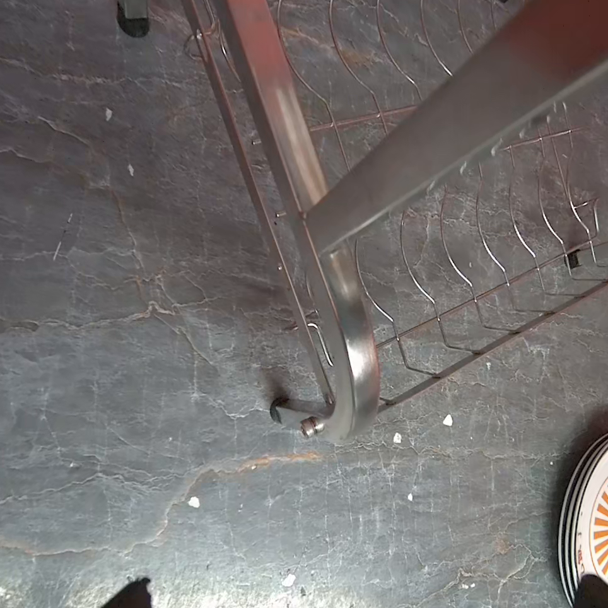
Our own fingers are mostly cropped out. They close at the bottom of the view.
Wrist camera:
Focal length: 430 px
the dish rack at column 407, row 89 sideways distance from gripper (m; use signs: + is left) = -0.04
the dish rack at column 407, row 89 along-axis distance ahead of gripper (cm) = 32
